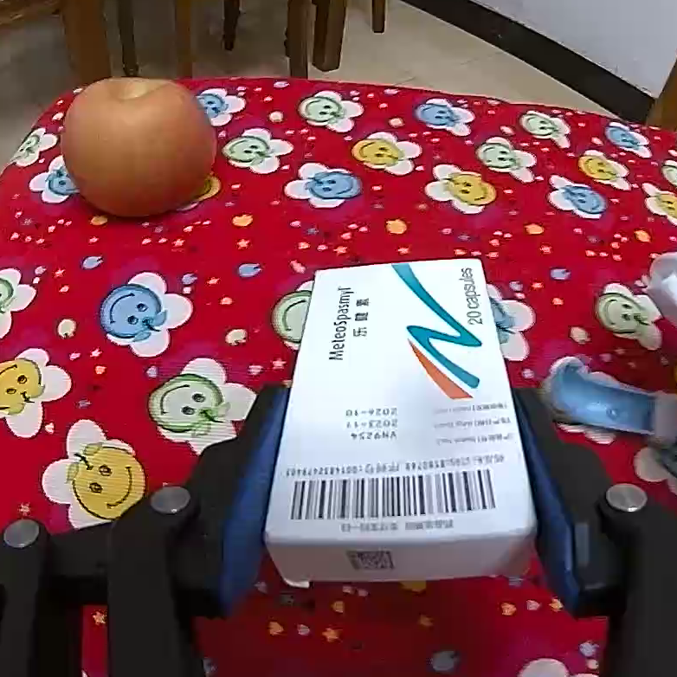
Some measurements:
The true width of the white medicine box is 1.9 inches.
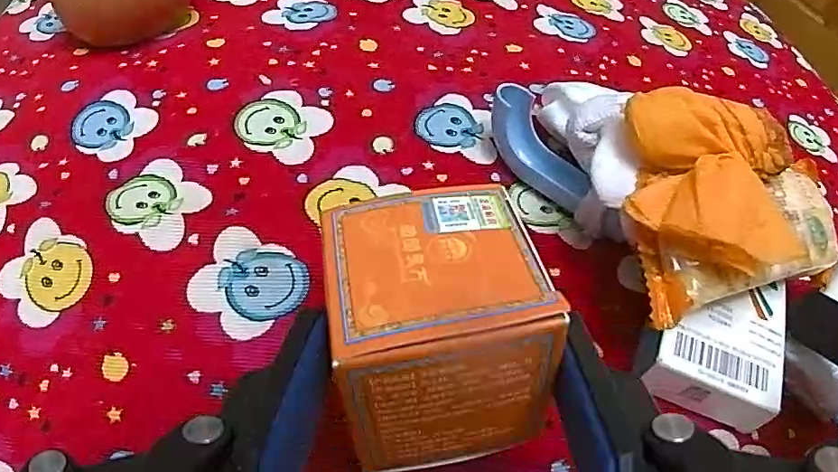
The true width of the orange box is 1.7 inches.
